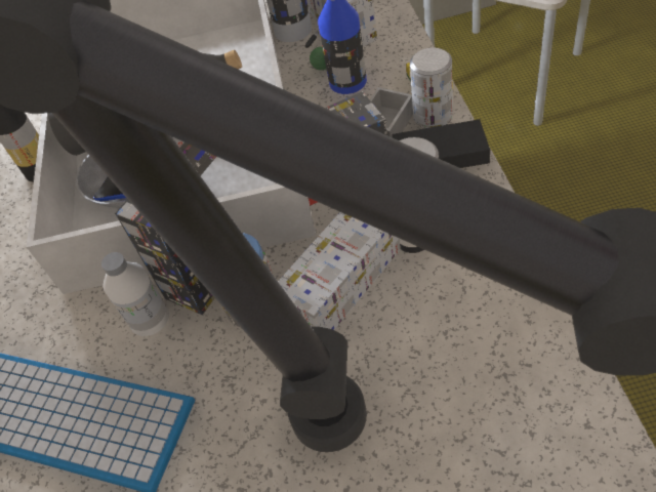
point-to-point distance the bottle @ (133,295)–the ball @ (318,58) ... 23.3 in
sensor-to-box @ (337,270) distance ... 37.5 in
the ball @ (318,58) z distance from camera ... 51.2 in
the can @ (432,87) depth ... 44.2 in
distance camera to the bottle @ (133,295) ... 37.4 in
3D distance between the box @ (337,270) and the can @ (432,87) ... 14.3 in
